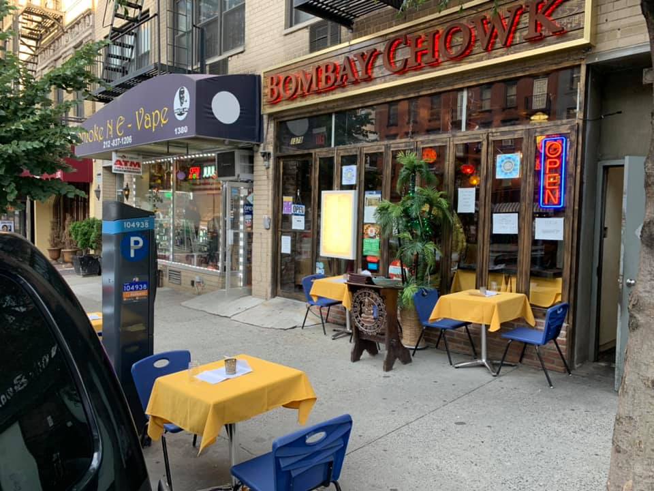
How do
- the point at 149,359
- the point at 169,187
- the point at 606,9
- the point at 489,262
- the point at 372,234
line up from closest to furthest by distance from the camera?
the point at 149,359 < the point at 606,9 < the point at 489,262 < the point at 372,234 < the point at 169,187

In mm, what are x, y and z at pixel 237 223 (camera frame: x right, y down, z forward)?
(-1894, -468, 10867)

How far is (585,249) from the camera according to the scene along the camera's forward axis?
6129 mm

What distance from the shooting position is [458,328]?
687cm

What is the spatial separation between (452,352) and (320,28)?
5.86 meters

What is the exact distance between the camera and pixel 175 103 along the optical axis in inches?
358

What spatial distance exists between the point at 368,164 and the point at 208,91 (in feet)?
10.1

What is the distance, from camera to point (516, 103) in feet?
21.1

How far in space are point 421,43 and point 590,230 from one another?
10.9 feet

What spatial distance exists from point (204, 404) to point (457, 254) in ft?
15.7

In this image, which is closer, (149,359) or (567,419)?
(149,359)

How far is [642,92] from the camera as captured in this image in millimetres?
6066

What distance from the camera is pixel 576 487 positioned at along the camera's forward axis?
11.5 feet

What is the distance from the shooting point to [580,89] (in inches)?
229

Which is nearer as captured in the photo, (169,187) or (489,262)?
(489,262)

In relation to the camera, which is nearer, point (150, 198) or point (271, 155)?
point (271, 155)

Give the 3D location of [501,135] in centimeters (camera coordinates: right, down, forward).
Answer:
(222, -140, 653)

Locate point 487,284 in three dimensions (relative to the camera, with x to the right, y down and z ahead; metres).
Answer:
(2.10, 0.51, 6.72)

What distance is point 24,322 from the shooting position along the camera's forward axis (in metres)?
1.52

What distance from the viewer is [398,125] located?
25.5 ft

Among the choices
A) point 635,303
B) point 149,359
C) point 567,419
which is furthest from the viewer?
point 567,419

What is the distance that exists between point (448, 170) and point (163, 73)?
20.6ft

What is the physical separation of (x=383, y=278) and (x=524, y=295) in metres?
1.71
